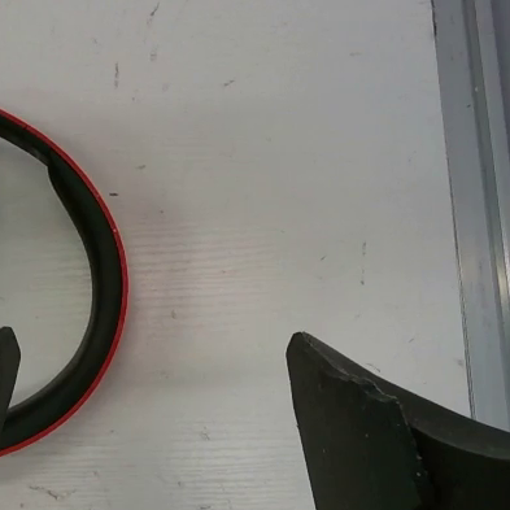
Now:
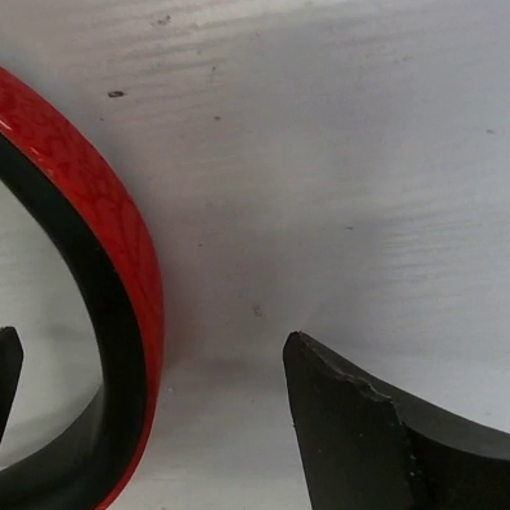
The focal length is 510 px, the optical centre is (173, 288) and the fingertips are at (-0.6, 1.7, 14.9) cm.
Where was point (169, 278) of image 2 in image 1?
[124, 298]
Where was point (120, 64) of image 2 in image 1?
[118, 178]
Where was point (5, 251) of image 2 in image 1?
[31, 270]
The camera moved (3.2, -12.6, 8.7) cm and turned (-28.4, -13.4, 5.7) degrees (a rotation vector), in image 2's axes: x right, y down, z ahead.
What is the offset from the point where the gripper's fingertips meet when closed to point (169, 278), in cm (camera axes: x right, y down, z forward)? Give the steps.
In image 1: (124, 298)
Lens distortion: small
Corrected for the turn = (124, 298) rotated by (28.4, 13.4, -5.7) degrees = (235, 23)
Shift in y = 23 - 278 = -255 px
Pixels from centre = 23 - 288 = -265 px
Depth = (focal length * move down - pixels from centre * move ahead) / shift = (510 * (-12.6) - (-265) * 8.7) / (-255) = (-6426 - (-2305.5)) / (-255) = -4120.5 / (-255) = 16.2 cm
Right of the camera = (x - centre x) * depth / focal length = (169 - 173) * 16.2 / 510 = -0.1 cm
Down from the camera = (y - centre y) * depth / focal length = (278 - 288) * 16.2 / 510 = -0.3 cm
Offset = (right, down, depth) - fingertips = (-0.1, -0.3, 16.2) - (-0.6, 1.7, 14.9) = (0.5, -2.0, 1.3) cm
Between the fingers? no
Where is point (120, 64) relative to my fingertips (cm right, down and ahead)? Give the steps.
In image 1: (118, 178)
Lens distortion: small
Corrected for the turn = (118, 178) rotated by (28.4, 13.4, -5.7) degrees = (213, -147)
Shift in y = -147 - 64 = -211 px
Pixels from centre = -147 - 288 = -435 px
Depth = (focal length * move down - pixels from centre * move ahead) / shift = (510 * (-12.6) - (-435) * 8.7) / (-211) = (-6426 - (-3784.5)) / (-211) = -2641.5 / (-211) = 12.5 cm
Right of the camera = (x - centre x) * depth / focal length = (120 - 173) * 12.5 / 510 = -1.3 cm
Down from the camera = (y - centre y) * depth / focal length = (64 - 288) * 12.5 / 510 = -5.5 cm
Offset = (right, down, depth) - fingertips = (-1.3, -5.5, 12.5) - (-0.6, 1.7, 14.9) = (-0.7, -7.2, -2.4) cm
Between the fingers? no
